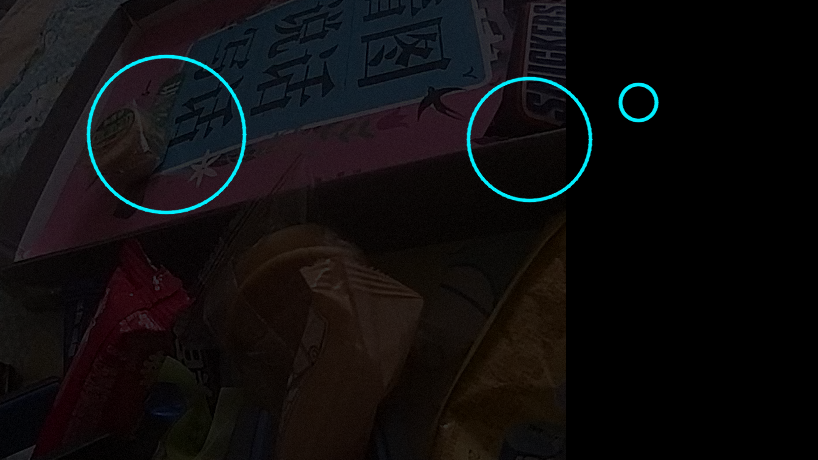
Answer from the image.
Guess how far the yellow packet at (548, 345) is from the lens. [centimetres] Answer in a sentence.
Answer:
The camera is 10.3 centimetres from the yellow packet at (548, 345).
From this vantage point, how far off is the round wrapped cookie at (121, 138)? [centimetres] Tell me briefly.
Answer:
Roughly 23.9 centimetres from the viewpoint.
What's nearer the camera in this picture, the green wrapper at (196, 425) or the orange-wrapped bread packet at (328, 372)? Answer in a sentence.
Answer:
The orange-wrapped bread packet sits closer.
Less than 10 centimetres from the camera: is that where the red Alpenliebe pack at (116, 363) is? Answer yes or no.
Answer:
No
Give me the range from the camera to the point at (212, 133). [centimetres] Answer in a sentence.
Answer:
It's 24.4 centimetres away.
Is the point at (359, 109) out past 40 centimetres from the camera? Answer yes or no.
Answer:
No
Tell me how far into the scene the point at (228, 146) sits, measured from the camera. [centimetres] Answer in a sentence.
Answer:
It's roughly 23.1 centimetres from the lens.
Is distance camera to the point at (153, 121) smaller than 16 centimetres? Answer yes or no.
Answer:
No
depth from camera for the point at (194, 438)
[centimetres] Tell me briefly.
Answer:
13.3 centimetres.
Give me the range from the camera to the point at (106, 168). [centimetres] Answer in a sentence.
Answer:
It's about 23.7 centimetres away.
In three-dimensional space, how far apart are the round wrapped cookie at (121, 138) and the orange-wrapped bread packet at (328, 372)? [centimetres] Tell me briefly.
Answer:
Around 17.4 centimetres.
